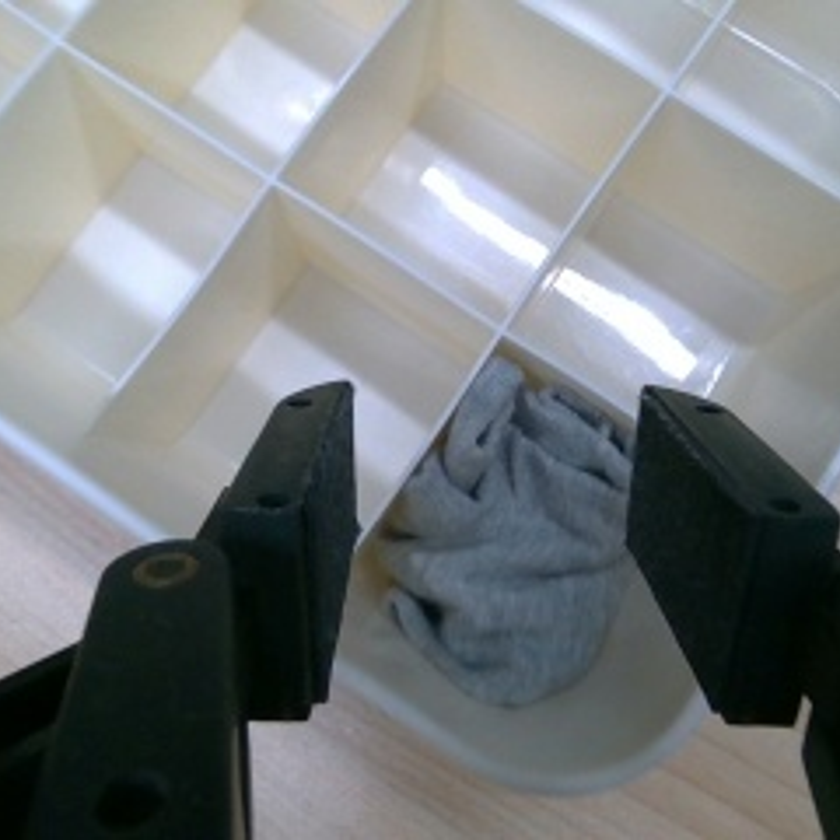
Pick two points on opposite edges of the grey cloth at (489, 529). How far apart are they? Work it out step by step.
Real span ≈ 5.4 cm
Endpoints: (403, 486), (622, 596)
Span in pixels = √((622 − 403)² + (596 − 486)²) = 245 px
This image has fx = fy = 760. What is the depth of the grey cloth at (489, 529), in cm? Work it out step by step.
Depth = focal length × real span ÷ span in pixels = 760 × 5.4 ÷ 245 = 16.8 cm
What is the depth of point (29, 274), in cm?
19.7
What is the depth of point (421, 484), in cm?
16.8
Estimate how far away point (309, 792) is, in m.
0.189
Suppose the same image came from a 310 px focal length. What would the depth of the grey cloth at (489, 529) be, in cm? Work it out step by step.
Depth = focal length × real span ÷ span in pixels = 310 × 5.4 ÷ 245 = 6.8 cm
